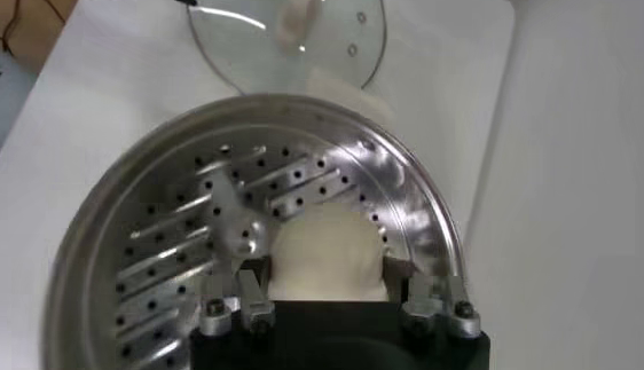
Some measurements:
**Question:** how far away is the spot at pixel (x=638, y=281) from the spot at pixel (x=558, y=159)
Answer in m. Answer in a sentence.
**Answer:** The actual distance between the spot at pixel (x=558, y=159) and the spot at pixel (x=638, y=281) is close to 0.176 metres.

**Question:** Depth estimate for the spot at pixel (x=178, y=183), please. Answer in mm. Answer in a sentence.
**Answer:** Along the camera's viewing axis, the spot at pixel (x=178, y=183) is 307 millimetres out.

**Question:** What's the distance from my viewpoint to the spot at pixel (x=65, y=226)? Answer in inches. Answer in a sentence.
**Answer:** The spot at pixel (x=65, y=226) sits 15.8 inches from the camera.

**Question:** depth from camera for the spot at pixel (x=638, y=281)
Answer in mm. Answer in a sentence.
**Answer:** The camera is separated from the spot at pixel (x=638, y=281) by 361 millimetres.

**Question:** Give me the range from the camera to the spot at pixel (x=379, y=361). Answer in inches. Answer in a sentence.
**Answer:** The camera sees the spot at pixel (x=379, y=361) at a depth of 5.2 inches.

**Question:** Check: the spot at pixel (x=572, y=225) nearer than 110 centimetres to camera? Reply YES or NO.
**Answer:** YES

